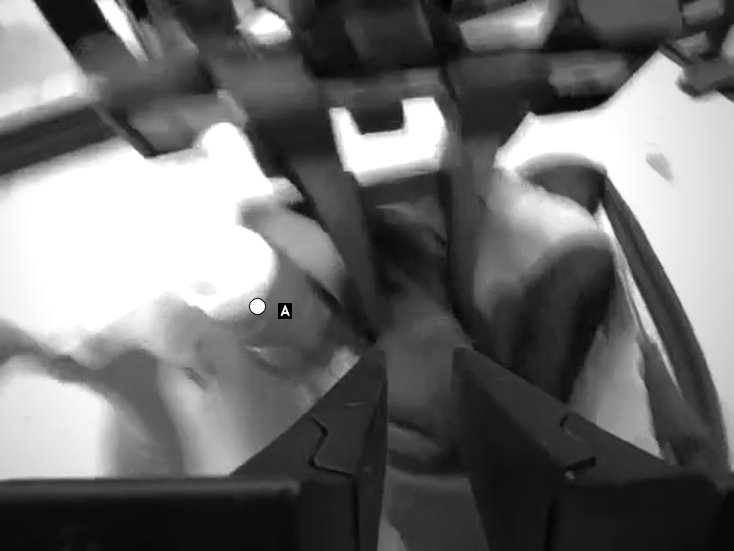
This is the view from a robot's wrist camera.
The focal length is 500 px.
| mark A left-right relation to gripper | left |
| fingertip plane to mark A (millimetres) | 34 |
